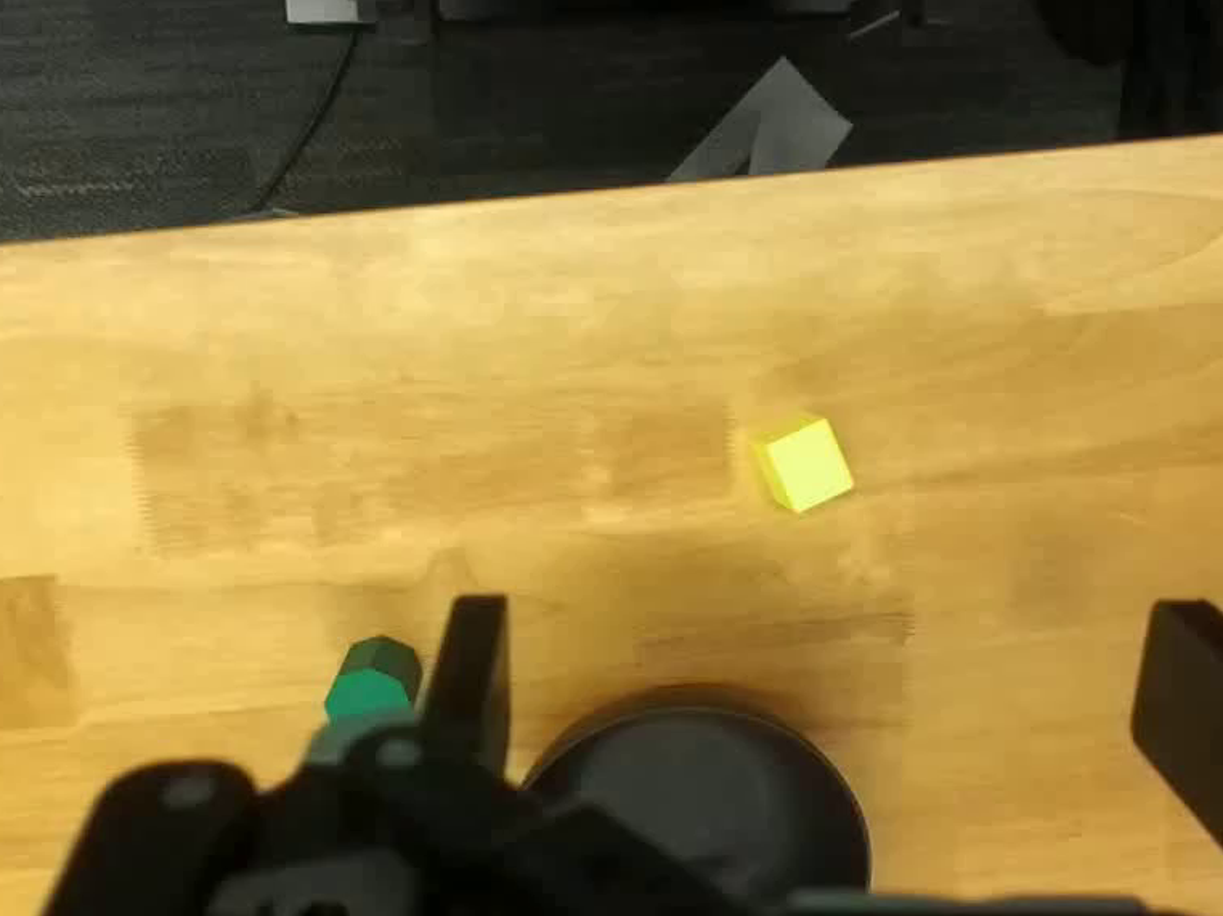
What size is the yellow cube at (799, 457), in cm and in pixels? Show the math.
Actual span ~ 3.6 cm
Edge pixels: (786, 428), (820, 502)
Span in the image = sqrt((820 - 786)**2 + (502 - 428)**2) = 81 px
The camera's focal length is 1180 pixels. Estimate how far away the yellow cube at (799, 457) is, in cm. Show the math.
Distance = focal length * actual span / span in the image = 1180 * 3.6 / 81 = 52.4 cm
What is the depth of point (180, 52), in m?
1.252
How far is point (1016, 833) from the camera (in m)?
0.600
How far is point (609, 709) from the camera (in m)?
0.552
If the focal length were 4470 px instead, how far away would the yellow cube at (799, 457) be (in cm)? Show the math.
Distance = focal length * actual span / span in the image = 4470 * 3.6 / 81 = 198.7 cm
